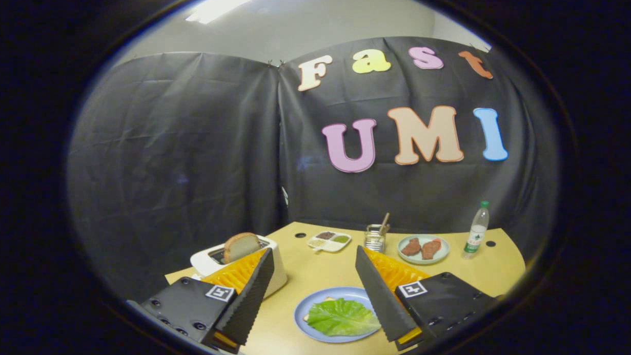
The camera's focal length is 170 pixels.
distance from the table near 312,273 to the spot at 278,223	0.654 m.
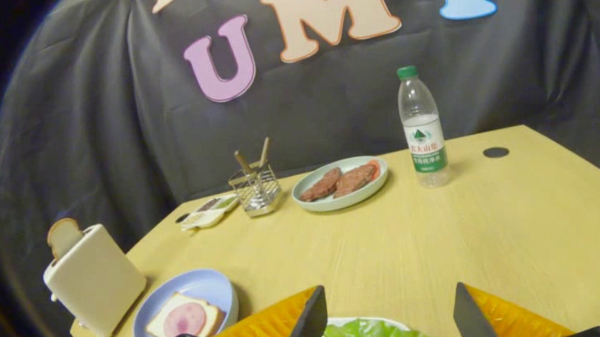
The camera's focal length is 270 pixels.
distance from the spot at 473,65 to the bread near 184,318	0.866 m.
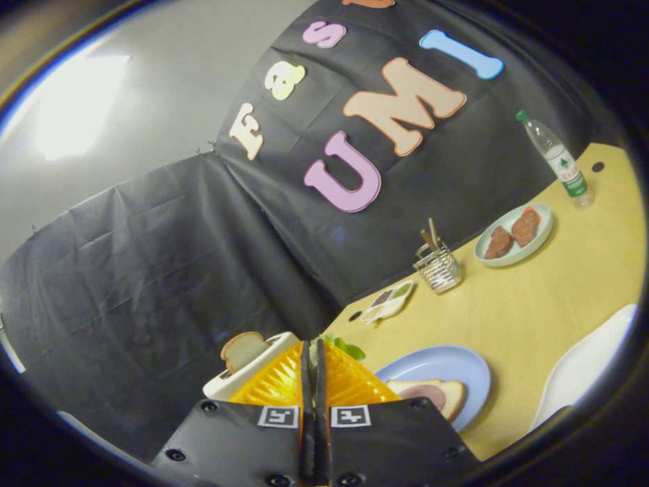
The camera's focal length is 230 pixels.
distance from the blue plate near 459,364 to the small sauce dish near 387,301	0.411 m.
